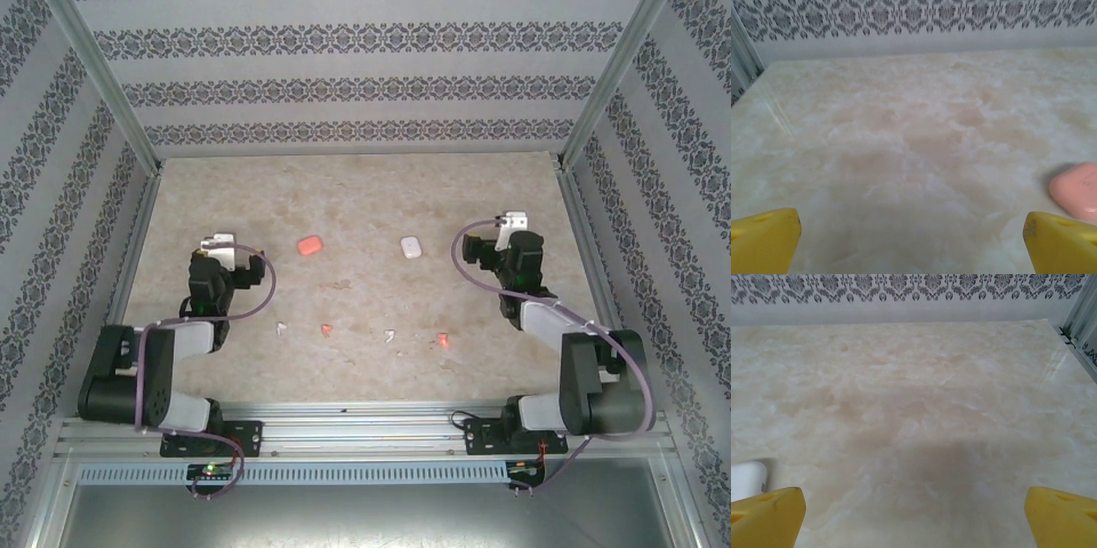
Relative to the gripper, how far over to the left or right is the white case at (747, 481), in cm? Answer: left: 15.4 cm
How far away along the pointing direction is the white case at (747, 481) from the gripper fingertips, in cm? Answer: around 8.9 cm
